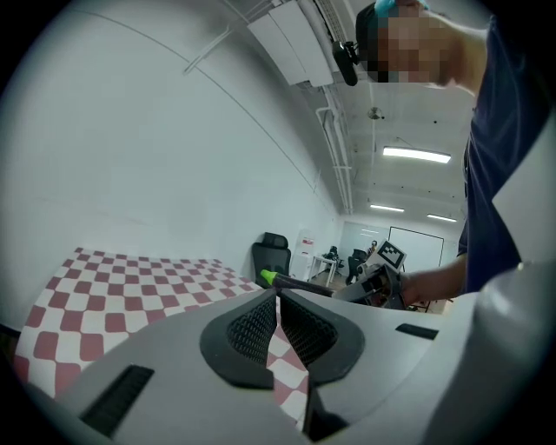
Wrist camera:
camera-to-eggplant @ (293, 282) distance	227mm
est. distance the spot at pixel (281, 156) to the eggplant @ (293, 282)	1260mm
the spot at pixel (240, 135) to the spot at pixel (215, 265) dist	969mm
estimated 3D distance, the spot at pixel (362, 190) to the spot at pixel (188, 150)	3582mm
Distance (the spot at pixel (350, 242), the spot at pixel (380, 219))	965mm
larger camera distance the spot at pixel (188, 150) or the spot at pixel (215, 265)	The spot at pixel (215, 265)
